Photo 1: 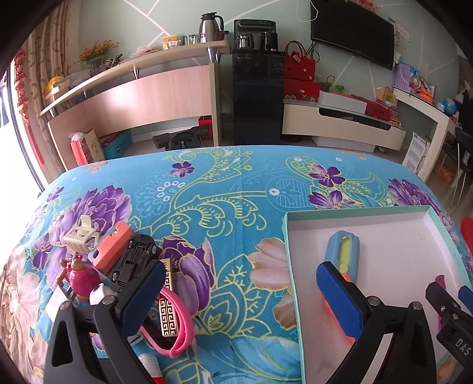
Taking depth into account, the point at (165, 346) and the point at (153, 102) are 57.6 inches apart.
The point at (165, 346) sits 4.2 inches from the camera.
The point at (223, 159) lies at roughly 12.2 inches from the camera.
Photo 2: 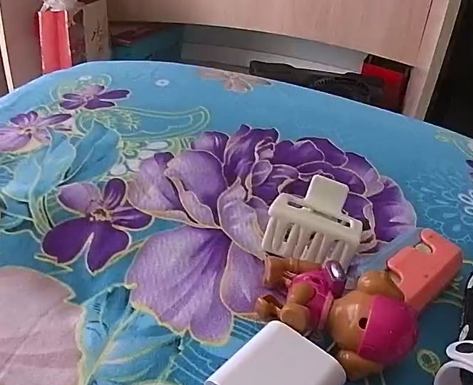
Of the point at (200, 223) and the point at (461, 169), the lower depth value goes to the point at (200, 223).
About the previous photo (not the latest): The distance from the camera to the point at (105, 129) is 45.4 inches.
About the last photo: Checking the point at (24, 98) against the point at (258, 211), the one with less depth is the point at (258, 211).
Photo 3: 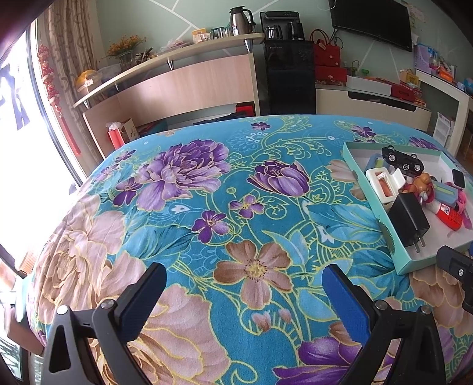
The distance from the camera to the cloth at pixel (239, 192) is 10.3 inches.
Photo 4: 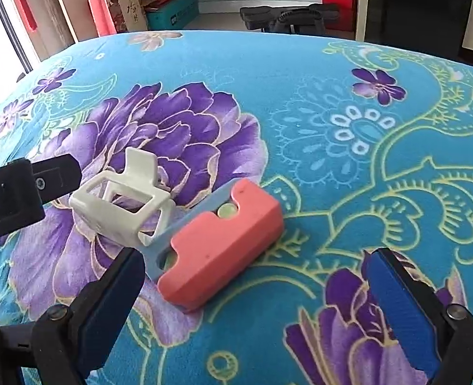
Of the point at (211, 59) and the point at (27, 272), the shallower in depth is the point at (27, 272).
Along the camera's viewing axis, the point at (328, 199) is 6.1 inches out.
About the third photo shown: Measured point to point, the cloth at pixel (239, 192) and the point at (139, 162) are 10.9 inches apart.
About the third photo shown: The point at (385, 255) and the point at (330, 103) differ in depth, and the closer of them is the point at (385, 255).
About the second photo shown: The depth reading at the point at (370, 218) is 11.2 inches.
